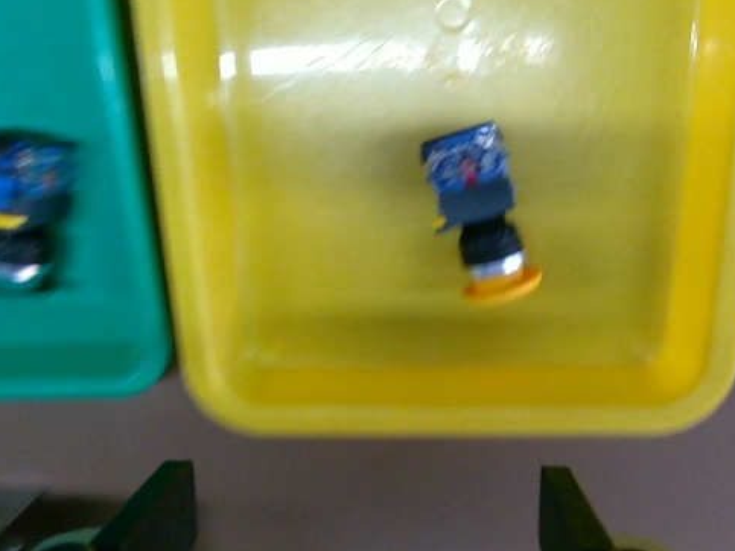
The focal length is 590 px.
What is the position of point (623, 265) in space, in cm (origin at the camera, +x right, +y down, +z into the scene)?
(12.7, -0.5, 28.4)

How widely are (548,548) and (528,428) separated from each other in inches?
6.05

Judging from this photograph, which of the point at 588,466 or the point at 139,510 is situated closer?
the point at 139,510

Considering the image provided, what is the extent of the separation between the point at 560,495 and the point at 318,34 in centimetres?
22.3

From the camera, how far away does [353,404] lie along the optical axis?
0.971ft

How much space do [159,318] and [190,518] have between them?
0.160 meters

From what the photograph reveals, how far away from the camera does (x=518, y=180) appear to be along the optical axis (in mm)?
278

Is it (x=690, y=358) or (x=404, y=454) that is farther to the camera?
(x=404, y=454)

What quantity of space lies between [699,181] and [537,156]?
0.245 ft

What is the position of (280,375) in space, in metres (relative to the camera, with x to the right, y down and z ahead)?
(-0.045, 0.052, 0.315)

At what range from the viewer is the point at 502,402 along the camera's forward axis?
28.9cm

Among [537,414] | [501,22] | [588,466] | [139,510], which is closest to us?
[139,510]

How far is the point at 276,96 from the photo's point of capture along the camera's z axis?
0.919 ft

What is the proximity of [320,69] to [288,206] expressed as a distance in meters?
0.067

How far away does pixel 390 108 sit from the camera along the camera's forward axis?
0.905 feet

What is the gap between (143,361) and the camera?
30.5 centimetres

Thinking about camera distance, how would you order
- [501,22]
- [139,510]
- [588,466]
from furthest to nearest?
[588,466]
[501,22]
[139,510]

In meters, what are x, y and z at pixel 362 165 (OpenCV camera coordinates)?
(-0.002, -0.053, 0.285)

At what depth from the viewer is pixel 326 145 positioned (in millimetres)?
284

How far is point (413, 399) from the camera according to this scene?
295 millimetres

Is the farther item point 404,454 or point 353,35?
point 404,454

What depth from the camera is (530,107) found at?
268 mm

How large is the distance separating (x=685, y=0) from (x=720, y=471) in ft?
0.800
